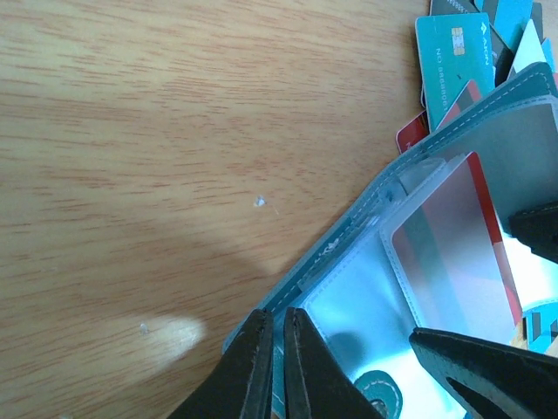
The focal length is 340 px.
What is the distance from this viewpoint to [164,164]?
83 mm

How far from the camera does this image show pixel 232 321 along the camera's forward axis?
9.5 centimetres

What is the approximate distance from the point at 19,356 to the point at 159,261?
0.106ft

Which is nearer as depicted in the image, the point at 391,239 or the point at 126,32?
the point at 126,32

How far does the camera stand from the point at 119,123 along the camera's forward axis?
0.251ft

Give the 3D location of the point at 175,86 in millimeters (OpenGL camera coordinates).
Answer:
(-25, 29, -83)

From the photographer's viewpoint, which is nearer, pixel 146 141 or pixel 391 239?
pixel 146 141

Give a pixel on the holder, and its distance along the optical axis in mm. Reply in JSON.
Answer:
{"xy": [349, 234], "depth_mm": 112}

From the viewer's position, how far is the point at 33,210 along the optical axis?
6.8 centimetres

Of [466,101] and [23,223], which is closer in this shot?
[23,223]

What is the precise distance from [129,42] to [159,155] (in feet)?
0.09

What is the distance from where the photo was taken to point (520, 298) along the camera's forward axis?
15.2 centimetres

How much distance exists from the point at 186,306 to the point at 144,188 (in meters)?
0.03

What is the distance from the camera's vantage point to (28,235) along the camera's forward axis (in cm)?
6.8

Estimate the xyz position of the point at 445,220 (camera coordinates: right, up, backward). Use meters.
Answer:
(0.061, -0.005, -0.123)

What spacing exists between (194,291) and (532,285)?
153 millimetres

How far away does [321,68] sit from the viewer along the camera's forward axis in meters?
0.11

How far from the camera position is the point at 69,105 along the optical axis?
0.07 meters
